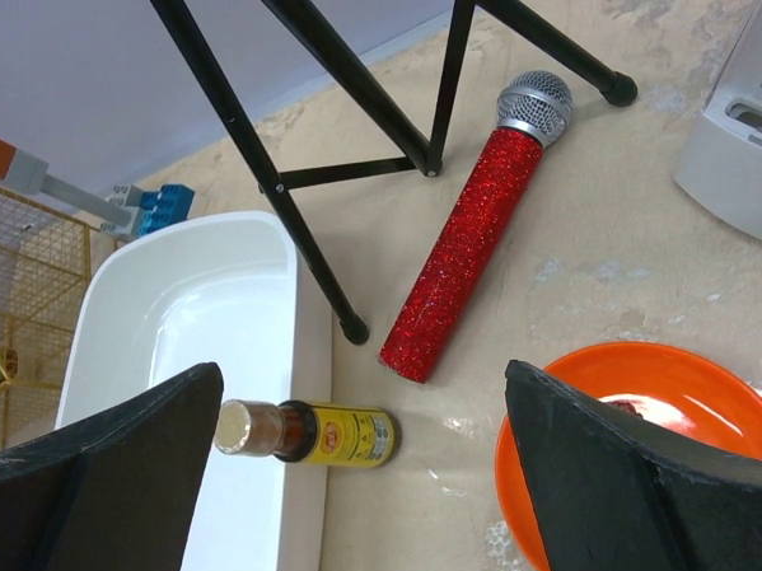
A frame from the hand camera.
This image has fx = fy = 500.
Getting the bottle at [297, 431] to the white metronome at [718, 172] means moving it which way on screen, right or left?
Right.
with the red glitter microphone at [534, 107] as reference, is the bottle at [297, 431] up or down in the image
Down.
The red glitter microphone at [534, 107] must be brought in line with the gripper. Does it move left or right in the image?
Left.
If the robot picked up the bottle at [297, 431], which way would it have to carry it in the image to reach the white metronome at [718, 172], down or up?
Up.
